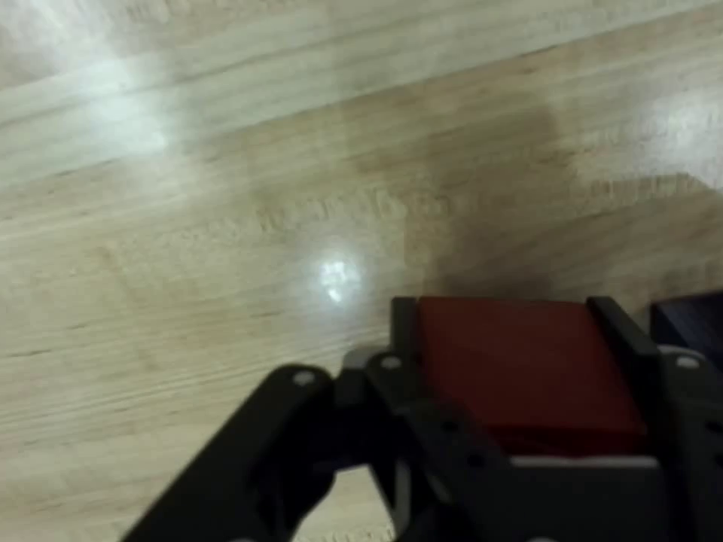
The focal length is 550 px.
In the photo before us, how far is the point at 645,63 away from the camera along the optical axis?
0.468 ft

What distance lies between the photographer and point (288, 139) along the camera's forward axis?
0.534 feet

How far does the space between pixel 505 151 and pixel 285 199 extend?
6.8cm

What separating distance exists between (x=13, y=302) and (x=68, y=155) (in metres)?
0.064

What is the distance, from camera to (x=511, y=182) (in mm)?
163

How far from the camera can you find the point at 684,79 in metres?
0.144

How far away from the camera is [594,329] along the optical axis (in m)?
0.146

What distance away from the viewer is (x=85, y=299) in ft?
0.652

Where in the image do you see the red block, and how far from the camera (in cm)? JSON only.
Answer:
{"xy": [527, 369], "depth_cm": 13.3}

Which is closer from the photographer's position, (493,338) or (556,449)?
(556,449)

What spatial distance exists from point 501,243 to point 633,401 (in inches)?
2.55

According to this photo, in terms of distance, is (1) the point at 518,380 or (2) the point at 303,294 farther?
(2) the point at 303,294

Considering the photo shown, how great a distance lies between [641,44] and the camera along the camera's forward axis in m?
0.140

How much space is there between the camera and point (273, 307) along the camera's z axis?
19.4 centimetres

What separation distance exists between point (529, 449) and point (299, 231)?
97 millimetres

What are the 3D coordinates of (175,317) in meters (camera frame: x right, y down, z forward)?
(-0.065, 0.016, 0.200)

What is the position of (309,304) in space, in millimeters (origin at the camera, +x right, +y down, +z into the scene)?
(-18, 12, 192)

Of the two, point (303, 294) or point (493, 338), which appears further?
point (303, 294)
